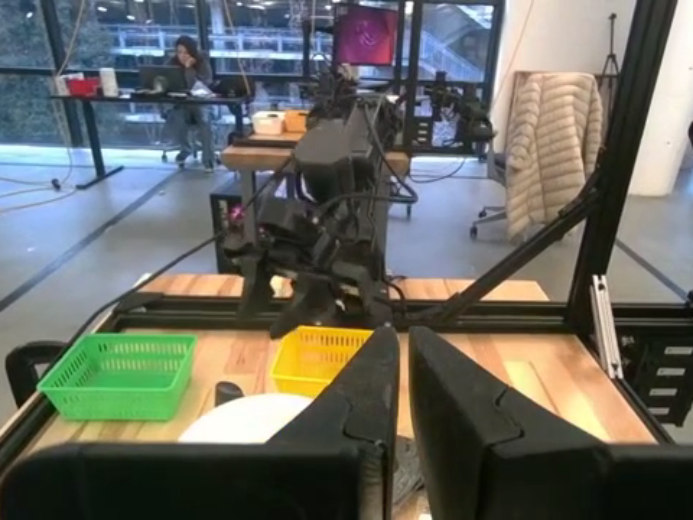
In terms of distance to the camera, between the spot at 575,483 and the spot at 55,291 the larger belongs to the spot at 55,291.
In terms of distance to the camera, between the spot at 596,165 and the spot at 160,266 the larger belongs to the spot at 160,266.
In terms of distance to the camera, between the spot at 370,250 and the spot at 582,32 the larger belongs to the spot at 582,32.
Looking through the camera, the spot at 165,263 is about 9.3 feet away.
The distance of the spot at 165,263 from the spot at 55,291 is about 1.9 feet.
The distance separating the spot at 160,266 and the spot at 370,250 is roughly 7.9 feet.
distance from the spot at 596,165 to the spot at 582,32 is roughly 12.1 feet
